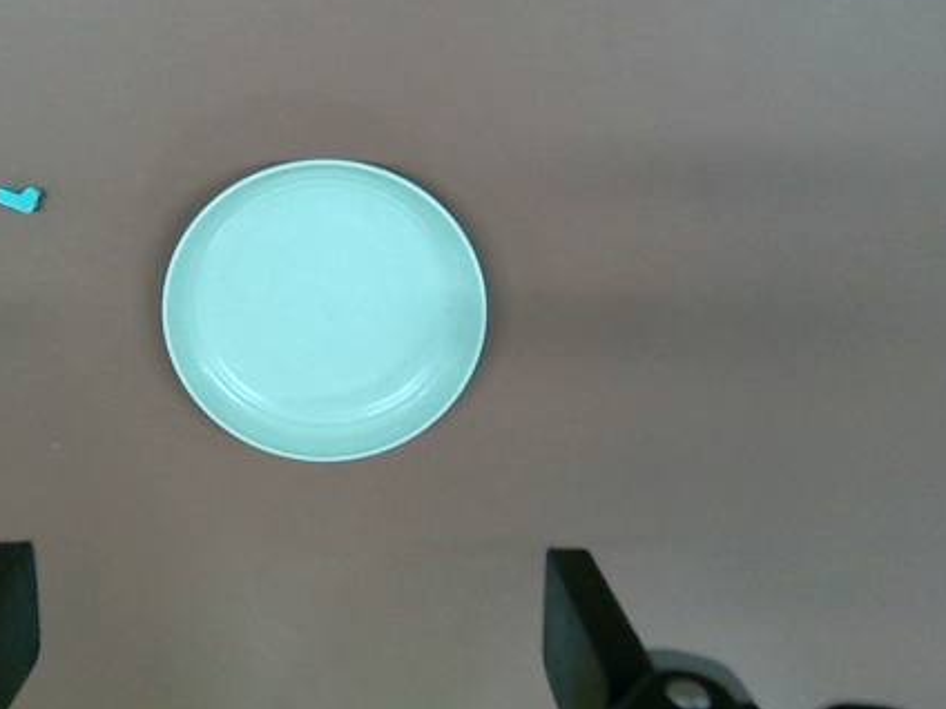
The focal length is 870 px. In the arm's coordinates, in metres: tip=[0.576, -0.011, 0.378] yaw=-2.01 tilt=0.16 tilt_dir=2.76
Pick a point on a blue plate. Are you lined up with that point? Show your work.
Blue plate: pixel (322, 295)
Spot straight below the gripper: (325, 186)
Error right in the picture: about -0.004 m
Error up in the picture: about -0.071 m
Picture right, in the arm's axes = (cos(yaw), sin(yaw)) = (cos(-2.01), sin(-2.01)) = (-0.425, -0.905)
Picture up, in the arm's axes = (-sin(yaw), cos(yaw)) = (0.905, -0.425)
Move = error right * picture right + error up * picture up = -0.004 * (-0.425, -0.905) + (-0.071) * (0.905, -0.425) = (-0.063, 0.034) m
New position = tip + move = (0.576, -0.011) + (-0.063, 0.034) = (0.513, 0.023) m
Distance to move = sqrt((-0.063)^2 + 0.034^2) = 0.072 m
Lined up (within 0.02 m)? 0.072 >= 0.02, so no
